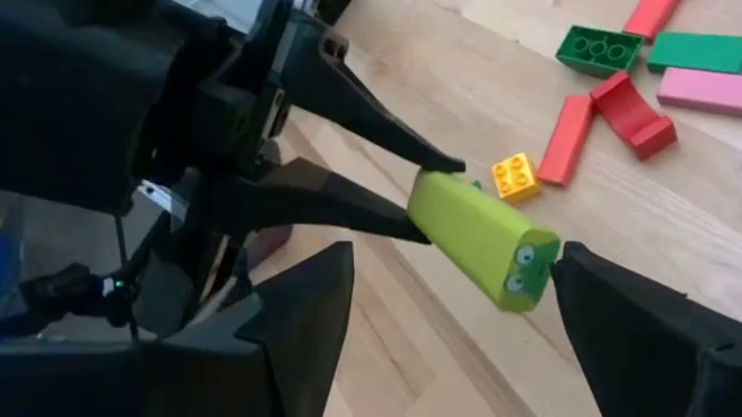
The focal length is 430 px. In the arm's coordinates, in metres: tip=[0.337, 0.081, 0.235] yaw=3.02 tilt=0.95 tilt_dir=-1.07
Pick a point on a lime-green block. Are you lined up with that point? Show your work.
Lime-green block: at (501, 250)
Spot straight below the gripper: (497, 266)
Error right in the picture ≈ 0.002 m
Error up in the picture ≈ 0.004 m
Picture right, in the arm's axes = (cos(yaw), sin(yaw)) = (cos(3.02), sin(3.02)) = (-0.993, 0.121)
Picture up, in the arm's axes = (-sin(yaw), cos(yaw)) = (-0.121, -0.993)
Move = error right × picture right + error up × picture up = 0.002 × (-0.993, 0.121) + 0.004 × (-0.121, -0.993) = (-0.002, -0.004) m
New position = tip + move = (0.337, 0.081) + (-0.002, -0.004) = (0.335, 0.077) m
Distance to move = √((-0.002)² + (-0.004)²) = 0.004 m
Lined up (within 0.02 m)? 0.004 < 0.02, so yes
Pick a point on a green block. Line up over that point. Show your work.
Green block: at (712, 53)
Spot straight below the gripper: (497, 266)
Error right in the picture ≈ 0.067 m
Error up in the picture ≈ 0.176 m
Picture right, in the arm's axes = (cos(yaw), sin(yaw)) = (cos(3.02), sin(3.02)) = (-0.993, 0.121)
Picture up, in the arm's axes = (-sin(yaw), cos(yaw)) = (-0.121, -0.993)
Move = error right × picture right + error up × picture up = 0.067 × (-0.993, 0.121) + 0.176 × (-0.121, -0.993) = (-0.088, -0.167) m
New position = tip + move = (0.337, 0.081) + (-0.088, -0.167) = (0.249, -0.086) m
Distance to move = √((-0.088)² + (-0.167)²) = 0.189 m
Lined up to begin with (within 0.02 m)? 0.189 ≥ 0.02, so no
